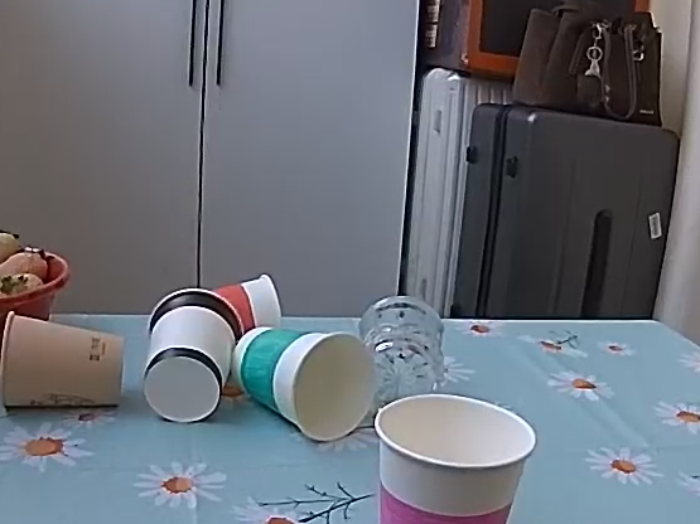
Question: Which direction, right or left, in the image should the pink cup @ [450, 503] be carried to place it onto the tan cup @ [59, 362]?
Answer: left

Question: If this photo were flipped top-to-bottom, which side of the pink cup @ [450, 503] would the teal cup @ [309, 381] be on: right or left?
Answer: left

Question: If the picture were flipped upside down, would the black-banded cup @ [186, 355] be above the pink cup @ [450, 503]?
Answer: no

Question: Slicing the image top to bottom at a point between the tan cup @ [59, 362] and the red cup @ [246, 299], would the tan cup @ [59, 362] be in the right or left half?
Answer: left

Question: Suppose the image is mirrored top-to-bottom; is the pink cup @ [450, 503] then positioned higher in it than the black-banded cup @ [186, 355]?
Answer: yes

